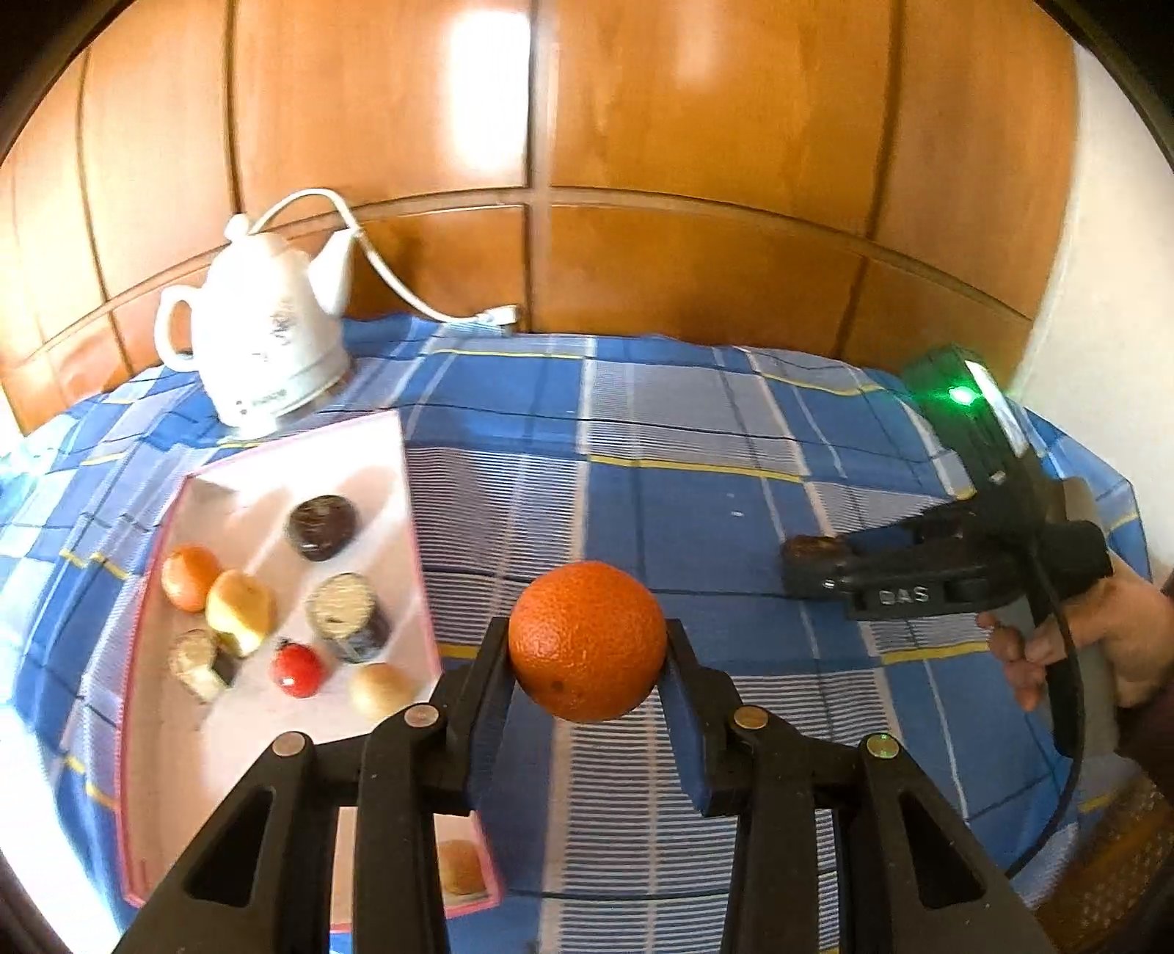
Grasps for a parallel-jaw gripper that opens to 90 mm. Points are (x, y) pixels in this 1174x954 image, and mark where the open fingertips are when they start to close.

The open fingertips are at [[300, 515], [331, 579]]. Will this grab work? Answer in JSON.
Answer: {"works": true}

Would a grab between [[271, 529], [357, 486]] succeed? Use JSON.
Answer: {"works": false, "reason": "misses"}

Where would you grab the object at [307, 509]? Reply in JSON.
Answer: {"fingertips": [[282, 563], [373, 513]]}

